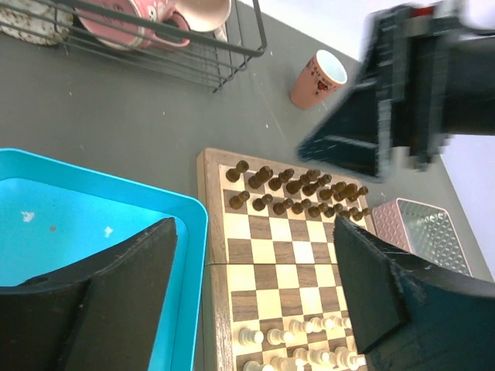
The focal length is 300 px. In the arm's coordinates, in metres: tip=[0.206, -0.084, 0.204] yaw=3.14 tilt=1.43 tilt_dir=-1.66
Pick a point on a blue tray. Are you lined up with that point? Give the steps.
Blue tray: pixel (64, 212)
Spot straight below the gripper: (150, 291)
Offset right in the image ≈ -0.092 m
Offset up in the image ≈ 0.061 m
Image right, in the arm's axes = (cos(yaw), sin(yaw)) = (cos(3.14), sin(3.14)) = (-1.000, 0.002)
Image up, in the arm's axes = (-sin(yaw), cos(yaw)) = (-0.002, -1.000)
Move = offset right * image right + offset up * image up = -0.092 * (-1.000, 0.002) + 0.061 * (-0.002, -1.000) = (0.092, -0.061) m
New position = tip + move = (0.206, -0.084) + (0.092, -0.061) = (0.298, -0.145) m
Distance to move = sqrt(0.092^2 + (-0.061)^2) = 0.110 m
Lined up (within 0.02 m)? 0.110 >= 0.02, so no
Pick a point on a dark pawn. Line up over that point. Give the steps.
Dark pawn: pixel (260, 202)
Spot straight below the gripper: (150, 291)
Offset right in the image ≈ 0.106 m
Offset up in the image ≈ 0.111 m
Image right, in the arm's axes = (cos(yaw), sin(yaw)) = (cos(3.14), sin(3.14)) = (-1.000, 0.002)
Image up, in the arm's axes = (-sin(yaw), cos(yaw)) = (-0.002, -1.000)
Move = offset right * image right + offset up * image up = 0.106 * (-1.000, 0.002) + 0.111 * (-0.002, -1.000) = (-0.106, -0.111) m
New position = tip + move = (0.206, -0.084) + (-0.106, -0.111) = (0.100, -0.195) m
Distance to move = sqrt((-0.106)^2 + (-0.111)^2) = 0.153 m
Lined up to begin with (within 0.02 m)? 0.153 >= 0.02, so no
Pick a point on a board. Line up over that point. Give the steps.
Board: pixel (272, 274)
Spot straight below the gripper: (150, 291)
Offset right in the image ≈ 0.128 m
Offset up in the image ≈ 0.029 m
Image right, in the arm's axes = (cos(yaw), sin(yaw)) = (cos(3.14), sin(3.14)) = (-1.000, 0.002)
Image up, in the arm's axes = (-sin(yaw), cos(yaw)) = (-0.002, -1.000)
Move = offset right * image right + offset up * image up = 0.128 * (-1.000, 0.002) + 0.029 * (-0.002, -1.000) = (-0.128, -0.029) m
New position = tip + move = (0.206, -0.084) + (-0.128, -0.029) = (0.078, -0.113) m
Distance to move = sqrt((-0.128)^2 + (-0.029)^2) = 0.131 m
Lined up to begin with (within 0.02 m)? 0.131 >= 0.02, so no
